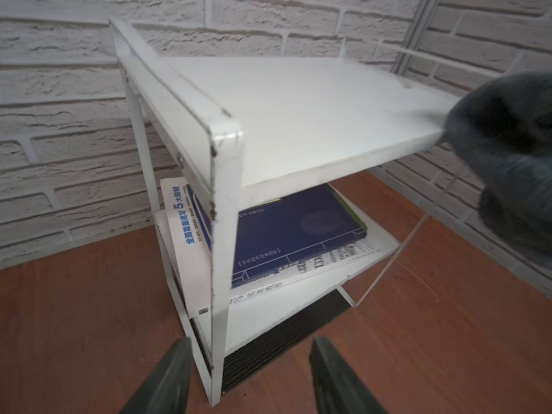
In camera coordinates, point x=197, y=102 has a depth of 8 centimetres.
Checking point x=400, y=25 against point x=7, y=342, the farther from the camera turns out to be point x=400, y=25.
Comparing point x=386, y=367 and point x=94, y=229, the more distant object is point x=94, y=229.
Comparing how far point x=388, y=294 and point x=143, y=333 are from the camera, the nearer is point x=143, y=333.
